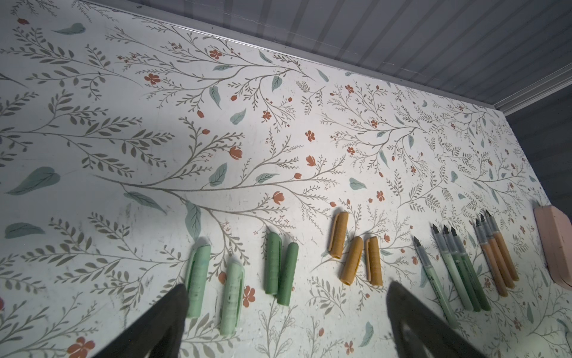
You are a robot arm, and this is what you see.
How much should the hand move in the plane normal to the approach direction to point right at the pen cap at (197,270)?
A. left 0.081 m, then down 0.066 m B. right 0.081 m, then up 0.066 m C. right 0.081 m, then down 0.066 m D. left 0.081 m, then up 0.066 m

A. left 0.081 m, then down 0.066 m

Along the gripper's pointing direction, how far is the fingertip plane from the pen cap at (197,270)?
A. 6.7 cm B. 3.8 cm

A. 6.7 cm

